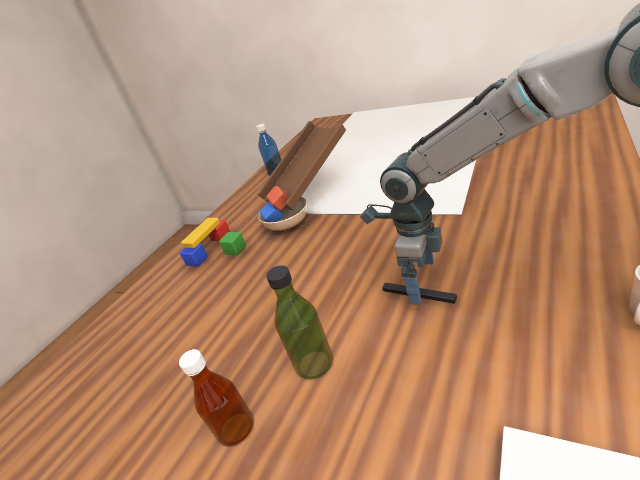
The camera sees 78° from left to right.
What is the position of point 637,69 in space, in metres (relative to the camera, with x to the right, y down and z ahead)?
(0.307, -0.165, 0.382)

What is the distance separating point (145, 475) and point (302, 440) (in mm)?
261

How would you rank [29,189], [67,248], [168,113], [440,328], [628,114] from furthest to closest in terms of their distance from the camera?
[168,113], [67,248], [29,189], [628,114], [440,328]

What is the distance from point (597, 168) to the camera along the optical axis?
3.297 ft

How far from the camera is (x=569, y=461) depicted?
1.557 feet

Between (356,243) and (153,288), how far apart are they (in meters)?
0.567

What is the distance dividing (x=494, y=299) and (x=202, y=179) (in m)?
2.504

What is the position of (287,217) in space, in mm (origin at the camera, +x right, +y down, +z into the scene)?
(-99, -68, 1200)

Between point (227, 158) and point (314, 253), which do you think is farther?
point (227, 158)

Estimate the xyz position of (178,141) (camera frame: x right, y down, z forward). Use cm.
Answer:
(-98.4, -68.5, 274.3)

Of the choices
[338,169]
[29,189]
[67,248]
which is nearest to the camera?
[338,169]

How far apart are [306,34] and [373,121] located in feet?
2.042

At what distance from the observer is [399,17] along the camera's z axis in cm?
174.0

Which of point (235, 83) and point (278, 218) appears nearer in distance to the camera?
point (278, 218)

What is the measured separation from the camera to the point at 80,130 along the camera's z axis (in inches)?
95.54

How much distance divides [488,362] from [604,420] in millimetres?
161

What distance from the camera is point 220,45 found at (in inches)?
85.53

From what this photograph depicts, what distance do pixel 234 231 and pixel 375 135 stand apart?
0.718 m

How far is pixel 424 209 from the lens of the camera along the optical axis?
0.673m

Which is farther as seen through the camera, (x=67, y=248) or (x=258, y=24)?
(x=67, y=248)

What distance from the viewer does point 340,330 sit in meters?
0.777

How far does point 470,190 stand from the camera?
3.522 feet

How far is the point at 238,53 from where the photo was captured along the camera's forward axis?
2.158 m
